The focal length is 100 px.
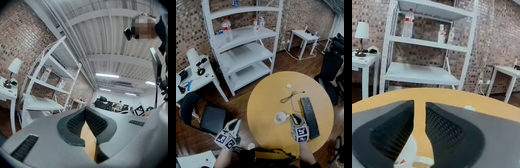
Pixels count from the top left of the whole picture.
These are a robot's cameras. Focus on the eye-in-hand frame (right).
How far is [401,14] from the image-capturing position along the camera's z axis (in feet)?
4.019

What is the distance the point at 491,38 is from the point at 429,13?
1.339 meters

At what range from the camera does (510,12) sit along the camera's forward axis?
5.419 feet

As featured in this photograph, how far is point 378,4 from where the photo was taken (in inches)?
42.60

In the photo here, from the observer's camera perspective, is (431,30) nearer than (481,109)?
No

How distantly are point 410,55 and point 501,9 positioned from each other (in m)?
2.035

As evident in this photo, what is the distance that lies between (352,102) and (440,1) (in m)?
2.101

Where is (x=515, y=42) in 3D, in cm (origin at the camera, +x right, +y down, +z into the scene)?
(188.1, -82.3, 198.3)

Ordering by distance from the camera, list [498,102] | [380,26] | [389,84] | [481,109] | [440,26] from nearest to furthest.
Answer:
1. [481,109]
2. [498,102]
3. [440,26]
4. [380,26]
5. [389,84]

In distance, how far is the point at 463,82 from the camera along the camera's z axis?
130.2 centimetres

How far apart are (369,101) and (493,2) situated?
241.9cm

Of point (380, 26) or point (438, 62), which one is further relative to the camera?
point (438, 62)

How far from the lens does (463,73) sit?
4.102ft

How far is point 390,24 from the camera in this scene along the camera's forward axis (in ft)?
2.545

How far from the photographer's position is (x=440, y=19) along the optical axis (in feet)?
4.470

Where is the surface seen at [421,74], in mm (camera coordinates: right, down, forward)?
(-179, -110, 1233)

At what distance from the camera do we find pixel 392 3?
68.7 centimetres
